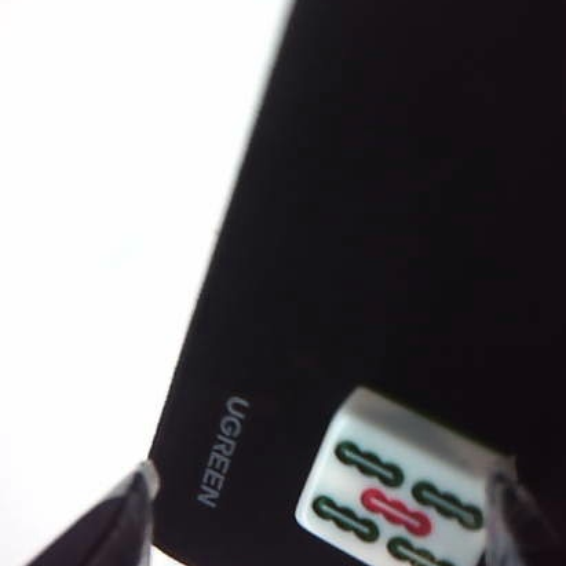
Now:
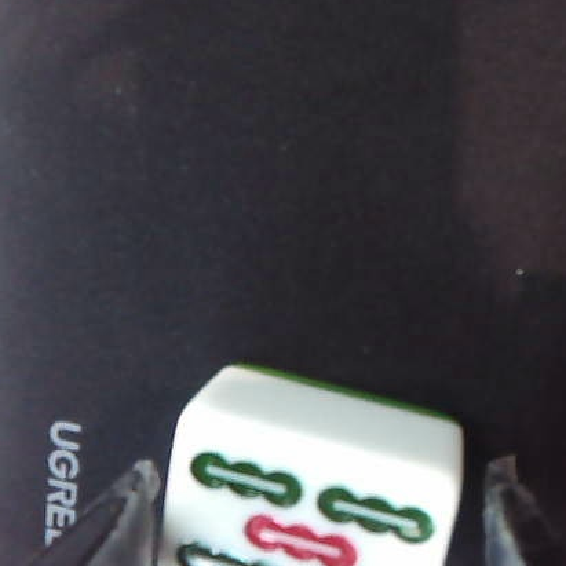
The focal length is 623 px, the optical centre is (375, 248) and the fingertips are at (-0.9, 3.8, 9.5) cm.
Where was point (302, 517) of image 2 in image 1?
[400, 496]
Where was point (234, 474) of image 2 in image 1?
[362, 459]
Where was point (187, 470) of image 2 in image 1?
[332, 449]
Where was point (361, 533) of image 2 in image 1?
[436, 515]
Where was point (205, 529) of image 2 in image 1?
[336, 490]
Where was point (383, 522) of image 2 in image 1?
[452, 511]
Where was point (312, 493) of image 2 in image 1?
[410, 483]
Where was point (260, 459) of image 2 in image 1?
[380, 453]
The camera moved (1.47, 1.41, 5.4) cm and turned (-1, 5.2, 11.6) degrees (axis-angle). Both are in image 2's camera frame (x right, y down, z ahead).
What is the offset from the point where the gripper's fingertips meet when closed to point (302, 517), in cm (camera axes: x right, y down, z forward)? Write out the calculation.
In image 1: (400, 496)
Lens distortion: small
Without the rotation = (400, 496) rotated by (1, -5.2, -11.6) degrees = (392, 479)
Parallax in x = 392 - 302 = 90 px
Pixels from centre = 392 - 375 = 17 px
Depth = (focal length · move right - pixels from centre · move ahead) / parallax = (623 · 1.47 - 17 · 5.4) / 90 = (915.81 - 91.8) / 90 = 824.01 / 90 = 9.2 cm
Right of the camera = (x - centre x) · depth / focal length = (302 - 375) · 9.2 / 623 = -1.1 cm
Down from the camera = (y - centre y) · depth / focal length = (517 - 248) · 9.2 / 623 = 4.0 cm
Offset = (right, down, depth) - fingertips = (-1.1, 4.0, 9.2) - (-0.9, 3.8, 9.5) = (-0.2, 0.2, -0.3) cm
Between the fingers? yes
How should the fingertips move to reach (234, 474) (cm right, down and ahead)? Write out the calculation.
In image 1: (362, 459)
Lens distortion: small
Without the rotation = (362, 459) rotated by (1, -5.2, -11.6) degrees = (347, 452)
Parallax in x = 347 - 234 = 113 px
Pixels from centre = 347 - 375 = -28 px
Depth = (focal length · move right - pixels from centre · move ahead) / parallax = (623 · 1.47 - (-28) · 5.4) / 113 = (915.81 - (-151.2)) / 113 = 1067.01 / 113 = 9.4 cm
Right of the camera = (x - centre x) · depth / focal length = (234 - 375) · 9.4 / 623 = -2.1 cm
Down from the camera = (y - centre y) · depth / focal length = (474 - 248) · 9.4 / 623 = 3.4 cm
Offset = (right, down, depth) - fingertips = (-2.1, 3.4, 9.4) - (-0.9, 3.8, 9.5) = (-1.2, -0.4, -0.1) cm
Between the fingers? yes
